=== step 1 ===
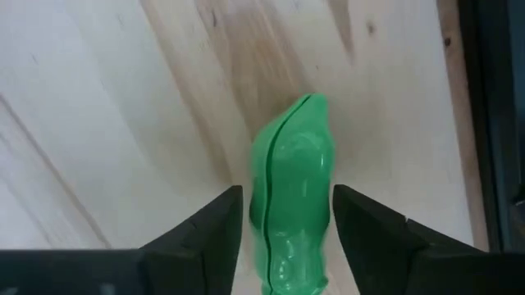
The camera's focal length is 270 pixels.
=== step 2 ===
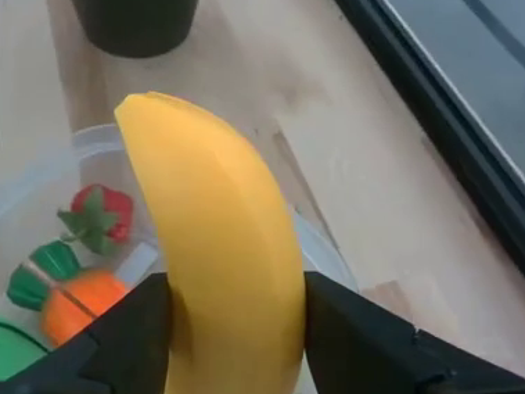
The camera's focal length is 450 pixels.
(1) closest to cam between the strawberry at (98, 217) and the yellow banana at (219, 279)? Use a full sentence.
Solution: Checking the strawberry at (98, 217) against the yellow banana at (219, 279), the one with less depth is the yellow banana.
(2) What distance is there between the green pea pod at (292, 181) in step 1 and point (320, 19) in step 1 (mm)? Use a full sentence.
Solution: The green pea pod at (292, 181) in step 1 and point (320, 19) in step 1 are 63 millimeters apart.
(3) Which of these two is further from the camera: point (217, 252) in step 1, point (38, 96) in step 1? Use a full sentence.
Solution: Of the two, point (217, 252) in step 1 and point (38, 96) in step 1, the farther is point (38, 96) in step 1.
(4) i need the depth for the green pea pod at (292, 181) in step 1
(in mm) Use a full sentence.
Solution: In camera coordinates, the green pea pod at (292, 181) in step 1 has a depth of 93 millimeters.
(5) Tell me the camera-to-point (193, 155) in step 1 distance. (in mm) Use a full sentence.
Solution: Point (193, 155) in step 1 appears at a camera distance of 112 millimeters.
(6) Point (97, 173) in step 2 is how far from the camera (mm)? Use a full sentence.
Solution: The depth of point (97, 173) in step 2 is 220 millimeters.
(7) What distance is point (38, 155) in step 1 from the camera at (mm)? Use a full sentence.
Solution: The depth of point (38, 155) in step 1 is 106 millimeters.
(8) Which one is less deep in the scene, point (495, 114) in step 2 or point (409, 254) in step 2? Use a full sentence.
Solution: Between point (495, 114) in step 2 and point (409, 254) in step 2, the one that comes first in depth is point (409, 254) in step 2.
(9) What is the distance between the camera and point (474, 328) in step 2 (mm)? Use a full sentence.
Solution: Measured from the camera, point (474, 328) in step 2 is 251 millimeters away.
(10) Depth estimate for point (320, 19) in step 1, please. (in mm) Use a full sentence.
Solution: Point (320, 19) in step 1 is at a depth of 102 millimeters.
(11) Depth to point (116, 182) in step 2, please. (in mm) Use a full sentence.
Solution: Measured from the camera, point (116, 182) in step 2 is 227 millimeters away.
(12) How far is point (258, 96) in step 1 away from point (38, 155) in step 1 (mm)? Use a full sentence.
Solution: A straight line from point (258, 96) in step 1 to point (38, 155) in step 1 would be 91 millimeters long.
